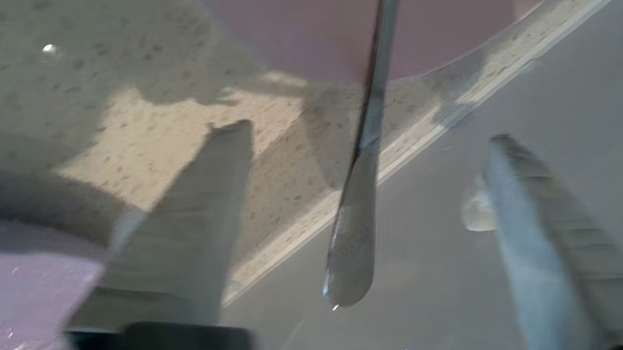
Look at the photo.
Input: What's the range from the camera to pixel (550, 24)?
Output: It's 14.5 centimetres away.
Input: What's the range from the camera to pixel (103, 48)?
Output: It's 12.0 centimetres away.
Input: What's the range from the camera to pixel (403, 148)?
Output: It's 17.0 centimetres away.
